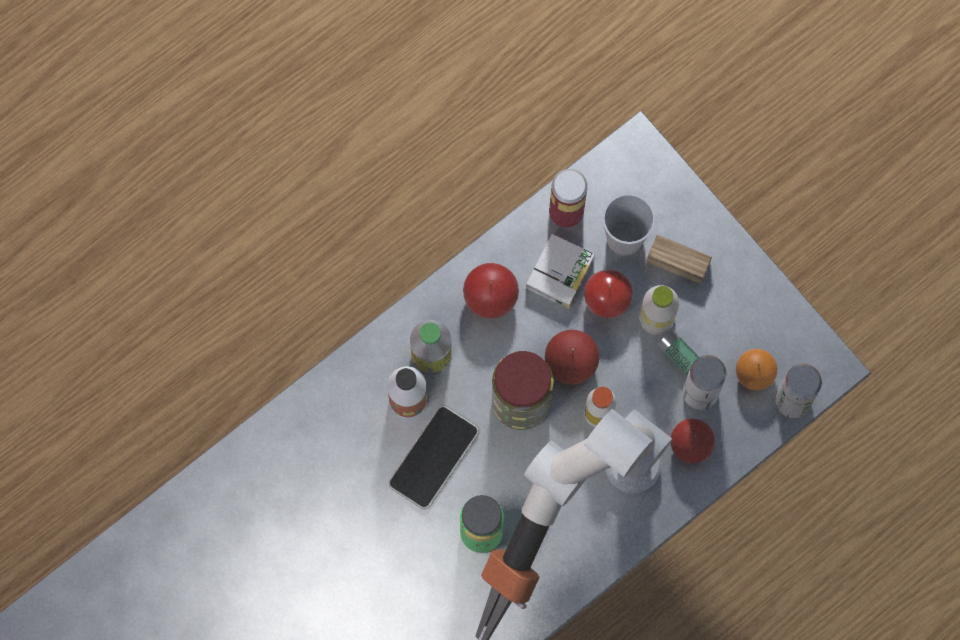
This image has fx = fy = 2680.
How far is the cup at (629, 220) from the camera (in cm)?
397.5
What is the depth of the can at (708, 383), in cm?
387.1
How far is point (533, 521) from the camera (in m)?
3.666
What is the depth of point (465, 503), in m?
3.804
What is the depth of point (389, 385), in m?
3.881
